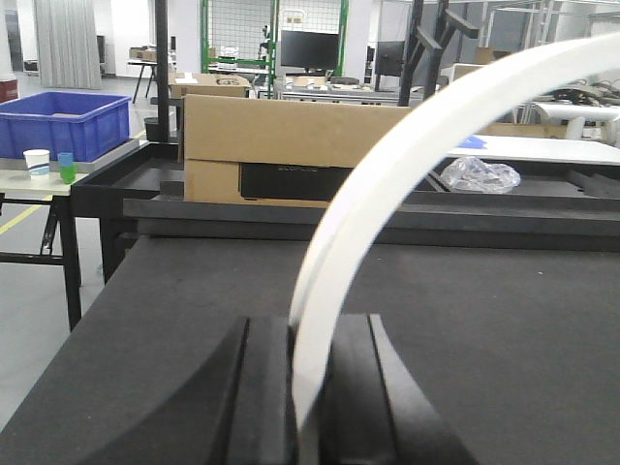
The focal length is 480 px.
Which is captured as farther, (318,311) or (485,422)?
(485,422)

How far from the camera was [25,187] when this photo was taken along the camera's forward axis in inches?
53.30

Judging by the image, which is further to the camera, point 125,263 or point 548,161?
point 548,161

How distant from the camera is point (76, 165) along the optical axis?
1470 millimetres

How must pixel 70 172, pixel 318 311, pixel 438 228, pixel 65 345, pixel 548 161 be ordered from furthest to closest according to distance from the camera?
pixel 548 161
pixel 70 172
pixel 438 228
pixel 65 345
pixel 318 311

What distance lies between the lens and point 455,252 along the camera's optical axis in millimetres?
1018

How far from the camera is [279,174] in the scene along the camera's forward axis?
0.989 m

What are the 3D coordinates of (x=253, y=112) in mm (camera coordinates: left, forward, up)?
(90, 948, 195)

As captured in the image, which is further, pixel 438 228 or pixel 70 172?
pixel 70 172

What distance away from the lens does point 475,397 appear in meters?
0.604

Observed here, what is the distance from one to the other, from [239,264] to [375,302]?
10.46 inches

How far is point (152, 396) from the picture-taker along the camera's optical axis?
0.569m

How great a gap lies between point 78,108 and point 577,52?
1931 millimetres

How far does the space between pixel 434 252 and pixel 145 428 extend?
995 millimetres

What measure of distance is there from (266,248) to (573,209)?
0.840 m

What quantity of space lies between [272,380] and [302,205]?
0.929m

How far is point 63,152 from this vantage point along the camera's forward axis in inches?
58.31

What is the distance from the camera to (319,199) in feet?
3.308

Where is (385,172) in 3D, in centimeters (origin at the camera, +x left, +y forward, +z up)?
(-1.6, 9.0, 0.7)

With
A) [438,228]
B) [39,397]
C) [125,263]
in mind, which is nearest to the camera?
[39,397]

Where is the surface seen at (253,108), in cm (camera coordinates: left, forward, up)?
(9.0, 94.6, 20.4)

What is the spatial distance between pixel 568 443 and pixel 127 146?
1.634 metres

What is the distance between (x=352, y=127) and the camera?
970 mm
